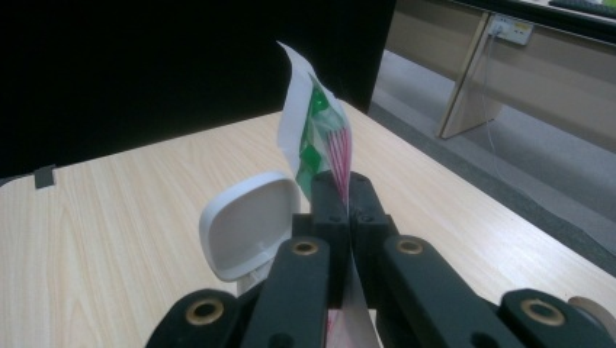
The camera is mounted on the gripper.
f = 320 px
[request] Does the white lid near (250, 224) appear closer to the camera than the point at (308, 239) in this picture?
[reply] no
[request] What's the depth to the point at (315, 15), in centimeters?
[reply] 104.2 centimeters
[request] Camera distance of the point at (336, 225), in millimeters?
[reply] 79 millimeters
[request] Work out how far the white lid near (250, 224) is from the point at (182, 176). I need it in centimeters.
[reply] 28.8 centimeters
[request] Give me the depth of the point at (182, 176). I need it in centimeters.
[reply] 46.5 centimeters
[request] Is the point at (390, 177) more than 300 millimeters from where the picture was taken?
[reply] yes
